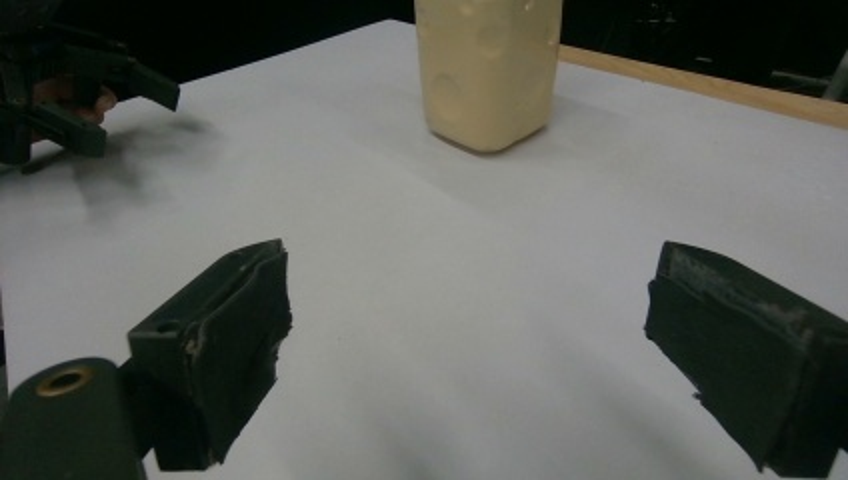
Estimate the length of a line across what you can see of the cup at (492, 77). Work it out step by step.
Physical span ≈ 9.7 cm
Opposite edges: (421, 77), (555, 77)
Apparent span = 555 - 421 = 134 px
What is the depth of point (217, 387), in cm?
6.6
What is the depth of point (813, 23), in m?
1.380
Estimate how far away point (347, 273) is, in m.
0.243
